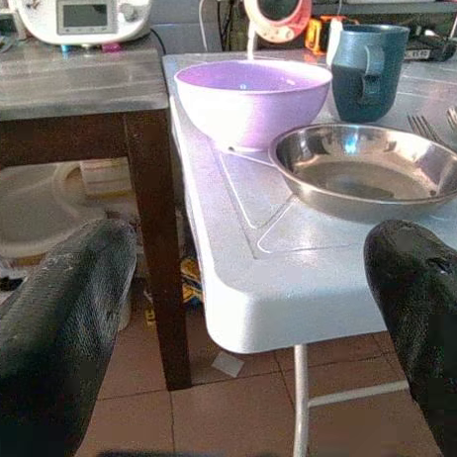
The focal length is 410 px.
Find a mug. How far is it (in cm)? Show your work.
Position in the image: (371, 50)
Edges: (332, 65), (398, 79)
Span in pixels = √((398 - 332)² + (79 - 65)²) = 67 px
Physical span ≈ 6.6 cm
Depth = focal length · physical span / span in pixels = 410 · 6.6 / 67 = 40.4 cm
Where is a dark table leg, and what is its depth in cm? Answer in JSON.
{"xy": [146, 128], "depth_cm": 58.2}
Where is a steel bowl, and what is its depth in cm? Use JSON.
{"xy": [368, 174], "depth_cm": 31.8}
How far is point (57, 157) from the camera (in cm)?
59.2
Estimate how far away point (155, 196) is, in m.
0.652
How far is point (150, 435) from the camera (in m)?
0.859
